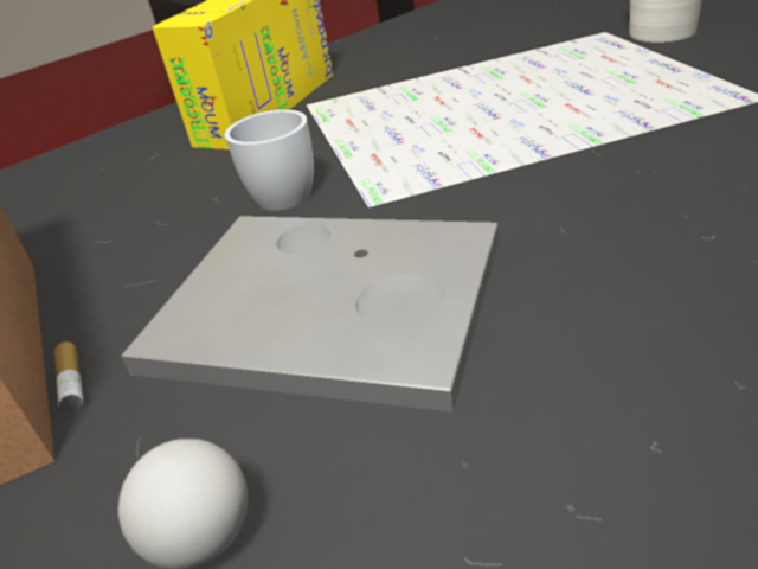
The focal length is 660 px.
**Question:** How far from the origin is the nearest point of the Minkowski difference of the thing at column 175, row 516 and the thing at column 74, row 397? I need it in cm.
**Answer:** 8.5 cm

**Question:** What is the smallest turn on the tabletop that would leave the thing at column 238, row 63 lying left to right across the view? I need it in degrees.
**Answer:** 66 deg

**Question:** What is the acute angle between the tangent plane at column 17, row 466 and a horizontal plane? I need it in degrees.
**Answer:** 90 deg

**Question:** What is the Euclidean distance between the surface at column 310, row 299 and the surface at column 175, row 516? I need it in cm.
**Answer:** 14.2 cm

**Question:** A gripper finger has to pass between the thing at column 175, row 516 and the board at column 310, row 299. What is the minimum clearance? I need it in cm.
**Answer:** 5.4 cm

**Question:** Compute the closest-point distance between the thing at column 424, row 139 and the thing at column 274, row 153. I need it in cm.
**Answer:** 2.8 cm

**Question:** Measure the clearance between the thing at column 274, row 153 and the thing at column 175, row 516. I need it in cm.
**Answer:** 21.6 cm

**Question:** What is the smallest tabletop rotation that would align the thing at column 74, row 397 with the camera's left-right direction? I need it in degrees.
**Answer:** 65 deg

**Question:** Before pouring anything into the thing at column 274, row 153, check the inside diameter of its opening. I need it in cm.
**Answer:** 4.8 cm

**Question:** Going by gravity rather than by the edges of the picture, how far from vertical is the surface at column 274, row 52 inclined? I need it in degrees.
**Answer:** 0 deg

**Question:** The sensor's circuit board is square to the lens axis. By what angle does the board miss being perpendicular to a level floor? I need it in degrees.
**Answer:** 35 deg

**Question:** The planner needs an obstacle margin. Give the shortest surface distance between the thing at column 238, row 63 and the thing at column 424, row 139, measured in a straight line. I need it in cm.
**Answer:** 1.1 cm

